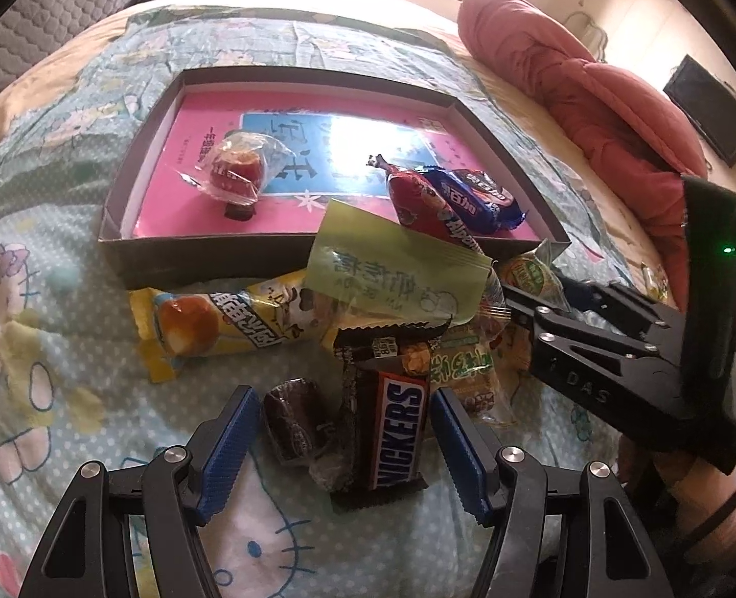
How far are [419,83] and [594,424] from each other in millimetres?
458

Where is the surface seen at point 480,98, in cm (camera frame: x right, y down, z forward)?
(20.0, -34.8, 44.3)

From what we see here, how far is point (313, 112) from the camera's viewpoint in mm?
246

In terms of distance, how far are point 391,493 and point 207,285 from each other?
0.417 feet

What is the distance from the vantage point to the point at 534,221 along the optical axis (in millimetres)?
236

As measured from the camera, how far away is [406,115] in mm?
293

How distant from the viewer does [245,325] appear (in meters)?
0.116

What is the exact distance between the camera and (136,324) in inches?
4.31

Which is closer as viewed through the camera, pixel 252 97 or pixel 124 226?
pixel 124 226

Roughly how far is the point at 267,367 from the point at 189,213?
3.89 inches

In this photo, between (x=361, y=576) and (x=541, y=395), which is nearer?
(x=361, y=576)

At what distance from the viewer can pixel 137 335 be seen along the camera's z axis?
0.109 metres

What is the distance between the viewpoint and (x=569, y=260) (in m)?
0.238

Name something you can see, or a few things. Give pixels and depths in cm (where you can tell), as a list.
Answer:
- clear-wrapped red sweet [234,170]
- dark wrapped chocolate [296,426]: 10.4 cm
- red quilt [584,113]: 52.2 cm
- red Alpenliebe stick [426,204]: 12.5 cm
- yellow long snack pack [231,327]: 11.4 cm
- pale green packet [394,271]: 13.5 cm

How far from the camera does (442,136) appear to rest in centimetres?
29.2

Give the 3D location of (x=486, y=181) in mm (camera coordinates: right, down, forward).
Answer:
(91, -89, 216)

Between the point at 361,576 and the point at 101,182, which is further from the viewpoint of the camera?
the point at 101,182

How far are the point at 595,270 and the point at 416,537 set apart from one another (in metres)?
0.284
